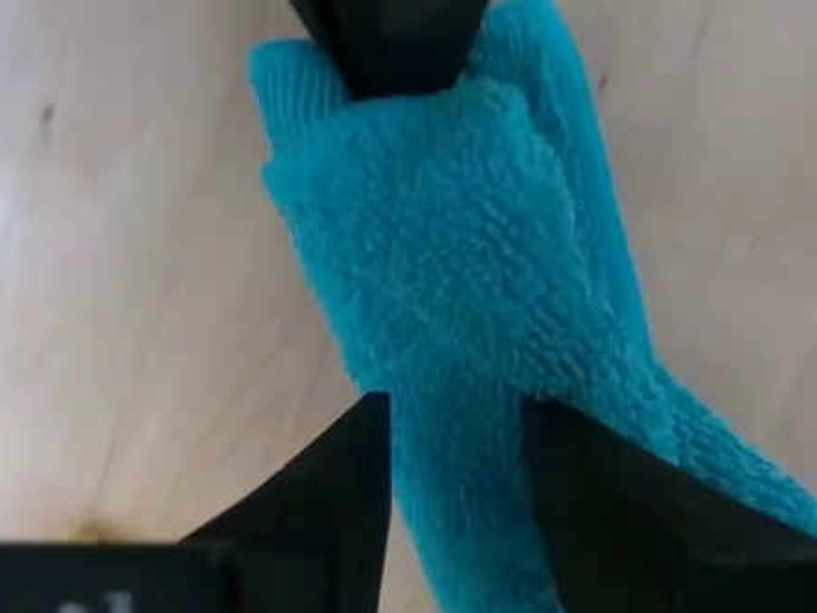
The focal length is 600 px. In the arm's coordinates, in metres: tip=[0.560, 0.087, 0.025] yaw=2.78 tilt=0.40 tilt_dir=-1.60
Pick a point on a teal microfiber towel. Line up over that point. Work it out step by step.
Teal microfiber towel: pixel (442, 190)
Going straight down, the gripper lands at: (451, 434)
Offset right in the image: about -0.001 m
Offset up in the image: about 0.042 m
Image right, in the arm's axes = (cos(yaw), sin(yaw)) = (cos(2.78), sin(2.78)) = (-0.935, 0.354)
Image up, in the arm's axes = (-sin(yaw), cos(yaw)) = (-0.354, -0.935)
Move = offset right * image right + offset up * image up = -0.001 * (-0.935, 0.354) + 0.042 * (-0.354, -0.935) = (-0.014, -0.040) m
New position = tip + move = (0.560, 0.087) + (-0.014, -0.040) = (0.546, 0.047) m
Length of the move = sqrt((-0.014)^2 + (-0.040)^2) = 0.042 m
Lined up already (within 0.02 m)? 0.042 >= 0.02, so no
